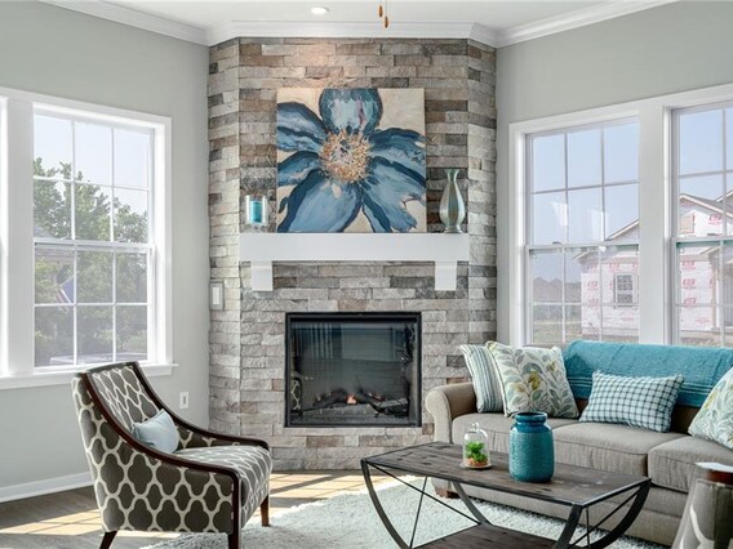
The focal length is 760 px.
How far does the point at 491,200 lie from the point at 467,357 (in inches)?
56.9

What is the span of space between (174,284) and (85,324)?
0.67 metres

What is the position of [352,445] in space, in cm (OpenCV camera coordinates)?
(-9, 116, 520)

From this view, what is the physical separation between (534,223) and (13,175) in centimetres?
342

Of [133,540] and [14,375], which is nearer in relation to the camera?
[133,540]

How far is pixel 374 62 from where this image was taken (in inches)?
208

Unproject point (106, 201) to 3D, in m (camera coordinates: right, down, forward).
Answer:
(-1.72, -0.48, 5.05)

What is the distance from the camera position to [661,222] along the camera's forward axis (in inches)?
186

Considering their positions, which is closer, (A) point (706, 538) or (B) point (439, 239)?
(A) point (706, 538)

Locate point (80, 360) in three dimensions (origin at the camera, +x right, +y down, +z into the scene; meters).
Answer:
(-1.83, 0.55, 4.88)

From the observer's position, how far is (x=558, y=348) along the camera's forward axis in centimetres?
460

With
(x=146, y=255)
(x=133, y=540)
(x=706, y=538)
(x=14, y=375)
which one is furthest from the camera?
(x=146, y=255)

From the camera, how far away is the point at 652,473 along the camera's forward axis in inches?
136

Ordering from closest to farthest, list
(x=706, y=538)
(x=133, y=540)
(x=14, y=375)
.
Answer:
(x=706, y=538), (x=133, y=540), (x=14, y=375)

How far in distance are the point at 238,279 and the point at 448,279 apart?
4.75 feet

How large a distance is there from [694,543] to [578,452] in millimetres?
2439

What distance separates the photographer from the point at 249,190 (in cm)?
527

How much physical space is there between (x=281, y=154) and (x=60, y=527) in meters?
2.68

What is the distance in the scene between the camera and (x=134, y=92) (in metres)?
5.10

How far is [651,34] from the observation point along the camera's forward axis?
4.77 meters

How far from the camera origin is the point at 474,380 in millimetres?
4478

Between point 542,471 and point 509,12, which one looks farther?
point 509,12

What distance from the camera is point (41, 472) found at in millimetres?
4575
